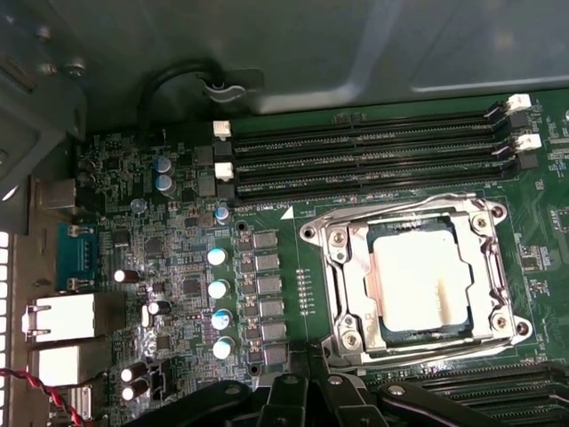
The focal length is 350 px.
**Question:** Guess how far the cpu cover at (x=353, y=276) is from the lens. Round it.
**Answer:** 16 cm

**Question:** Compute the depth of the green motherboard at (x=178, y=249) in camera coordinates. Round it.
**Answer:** 17 cm

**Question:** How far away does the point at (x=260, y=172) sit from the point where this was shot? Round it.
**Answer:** 17 cm

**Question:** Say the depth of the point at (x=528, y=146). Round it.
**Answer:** 16 cm

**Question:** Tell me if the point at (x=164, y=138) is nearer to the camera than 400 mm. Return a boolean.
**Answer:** True

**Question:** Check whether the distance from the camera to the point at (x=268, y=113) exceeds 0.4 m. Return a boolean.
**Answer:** False

